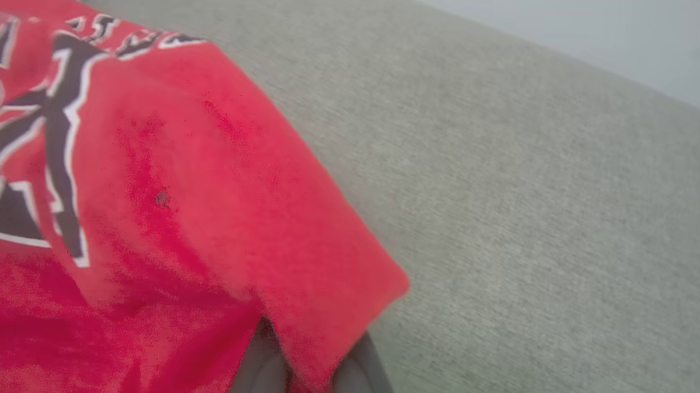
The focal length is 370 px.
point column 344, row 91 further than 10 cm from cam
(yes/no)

yes

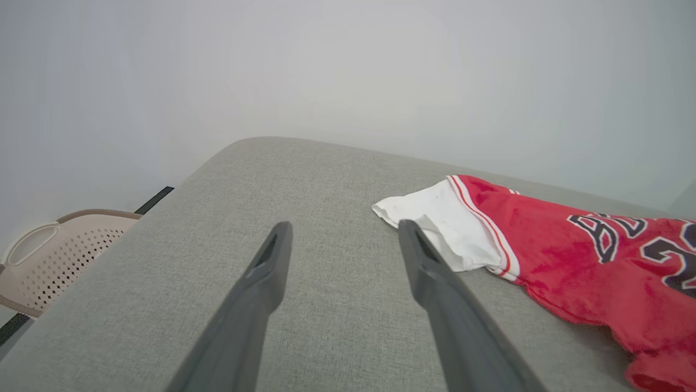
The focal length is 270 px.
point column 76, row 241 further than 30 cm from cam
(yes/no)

yes

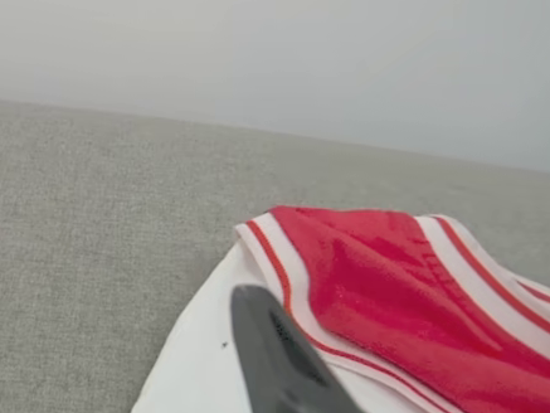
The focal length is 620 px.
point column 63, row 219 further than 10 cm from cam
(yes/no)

yes

